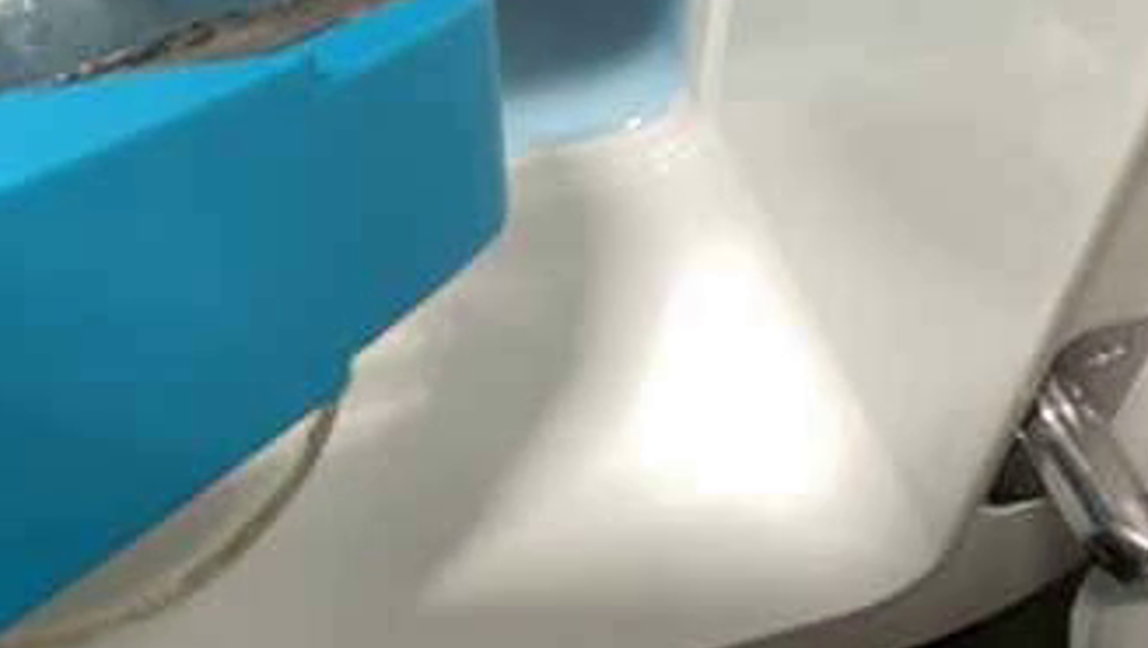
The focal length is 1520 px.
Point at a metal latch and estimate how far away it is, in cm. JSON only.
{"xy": [1139, 534], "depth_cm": 14.9}
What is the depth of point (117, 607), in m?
0.172
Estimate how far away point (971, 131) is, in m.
0.148
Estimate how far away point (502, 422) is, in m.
0.189
